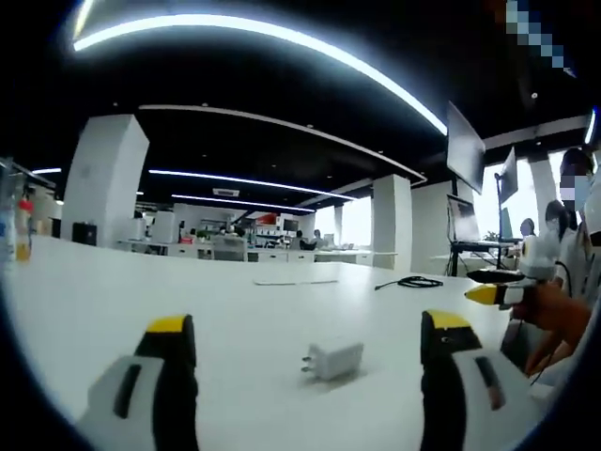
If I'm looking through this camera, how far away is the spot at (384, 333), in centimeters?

It's 25.1 cm away.

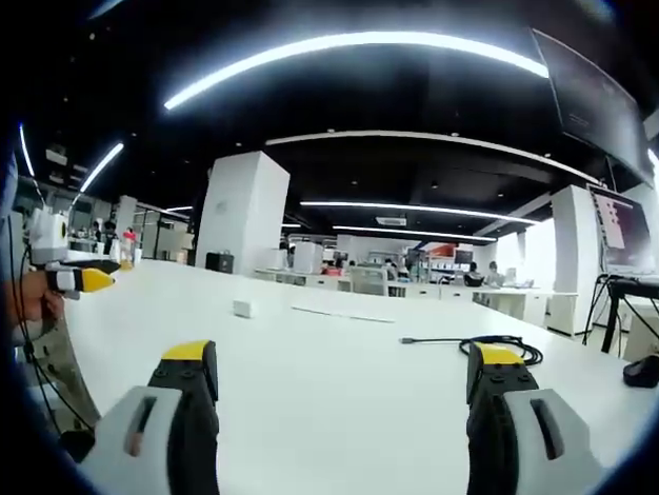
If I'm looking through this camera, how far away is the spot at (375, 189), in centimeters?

It's 449.2 cm away.

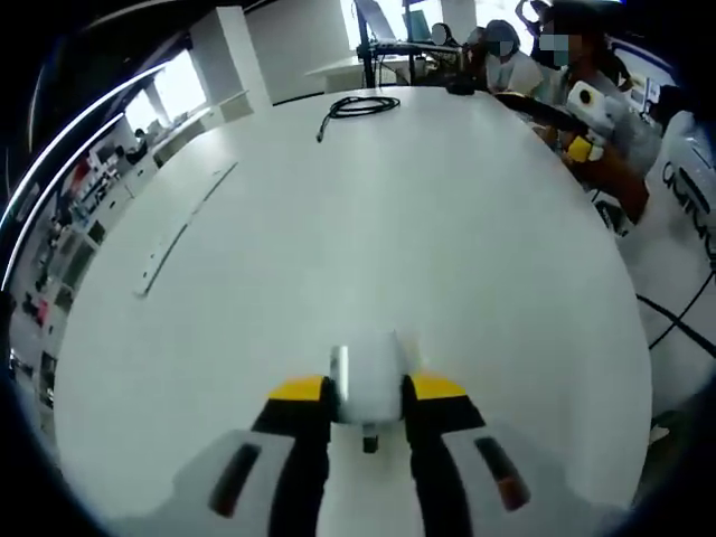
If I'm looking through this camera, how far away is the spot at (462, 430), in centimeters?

It's 5.6 cm away.

